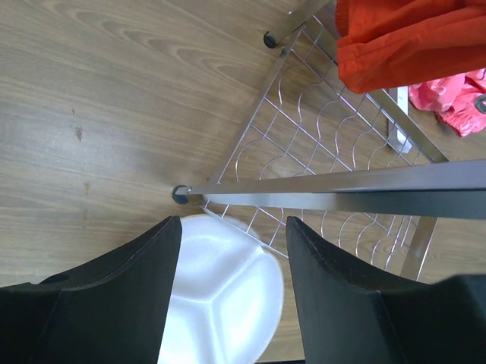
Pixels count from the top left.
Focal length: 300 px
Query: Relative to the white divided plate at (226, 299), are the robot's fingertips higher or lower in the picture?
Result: higher
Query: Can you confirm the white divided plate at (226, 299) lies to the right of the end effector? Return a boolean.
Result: false
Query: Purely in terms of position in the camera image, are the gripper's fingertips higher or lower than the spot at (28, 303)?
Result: higher
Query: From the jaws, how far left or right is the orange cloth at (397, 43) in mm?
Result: right by 162 mm
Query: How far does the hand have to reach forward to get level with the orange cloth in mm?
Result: about 222 mm
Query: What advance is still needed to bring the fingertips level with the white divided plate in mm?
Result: about 48 mm
